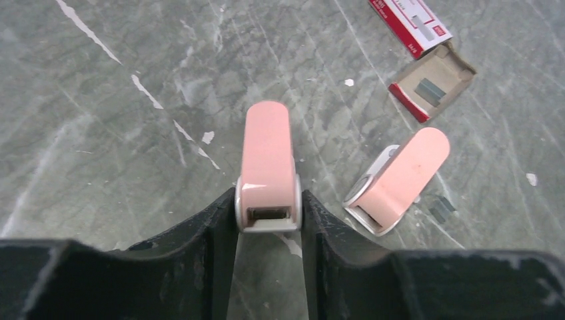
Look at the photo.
What width must the gripper clear to close on the pink stapler at (267, 187), in mm?

Around 22mm

How far off is the pink stapler at (267, 187) from whoever took this picture, in mm?

Around 114mm

